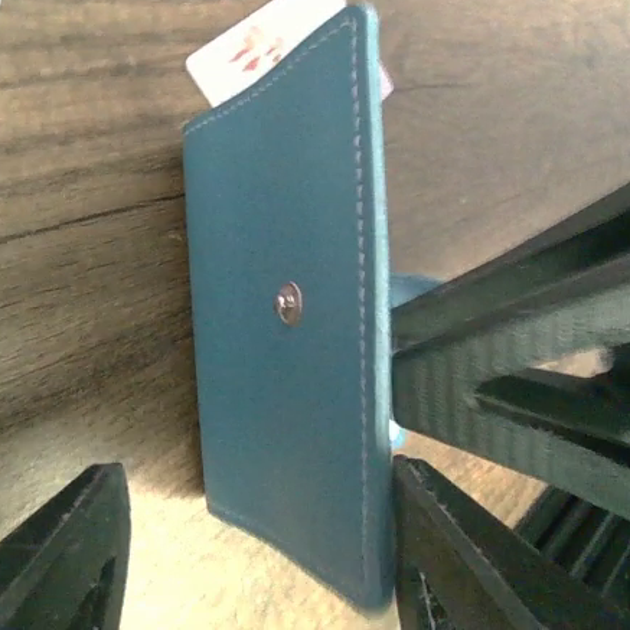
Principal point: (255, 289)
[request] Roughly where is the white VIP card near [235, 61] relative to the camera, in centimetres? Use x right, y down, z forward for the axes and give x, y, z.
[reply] [-0.6, -7.4, 18.3]
